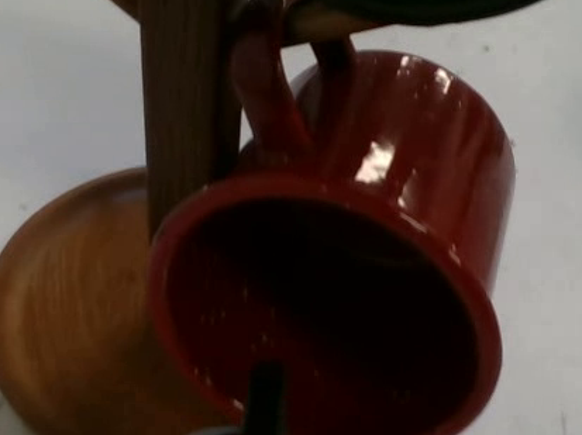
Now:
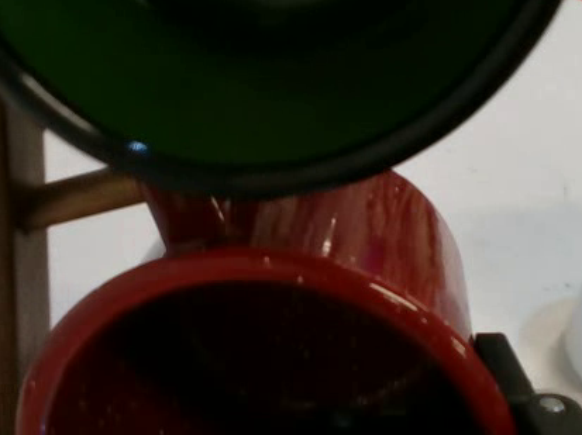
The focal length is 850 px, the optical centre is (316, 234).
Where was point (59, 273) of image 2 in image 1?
hidden
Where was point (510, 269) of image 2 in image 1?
out of view
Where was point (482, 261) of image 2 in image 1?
out of view
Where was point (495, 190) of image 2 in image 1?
out of view
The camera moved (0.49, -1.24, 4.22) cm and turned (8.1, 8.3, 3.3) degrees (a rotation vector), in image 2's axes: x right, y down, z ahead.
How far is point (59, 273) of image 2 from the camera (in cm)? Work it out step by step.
Same point in image 1: hidden, so can't triangulate
Depth by eye ≈ 38.2 cm
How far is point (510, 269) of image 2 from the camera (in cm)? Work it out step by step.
Same point in image 1: out of view, so can't triangulate
Depth by eye ≈ 43.3 cm
